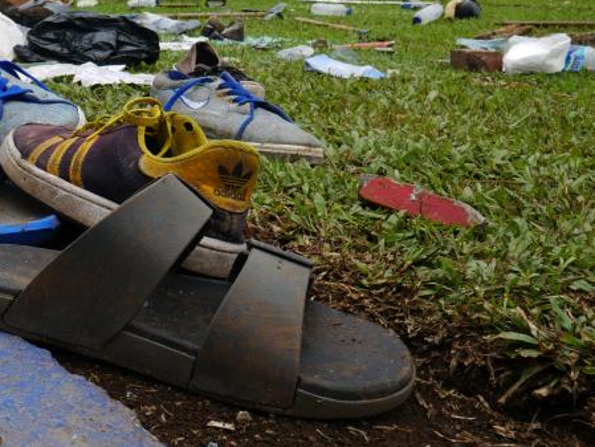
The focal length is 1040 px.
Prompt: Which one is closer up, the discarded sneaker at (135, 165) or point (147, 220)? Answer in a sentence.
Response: Point (147, 220) is closer.

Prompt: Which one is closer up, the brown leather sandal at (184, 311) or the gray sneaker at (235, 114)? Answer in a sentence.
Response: The brown leather sandal is closer.

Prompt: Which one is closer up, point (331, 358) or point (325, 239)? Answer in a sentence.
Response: Point (331, 358) is closer.

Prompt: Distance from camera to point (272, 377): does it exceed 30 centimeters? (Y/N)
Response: Y

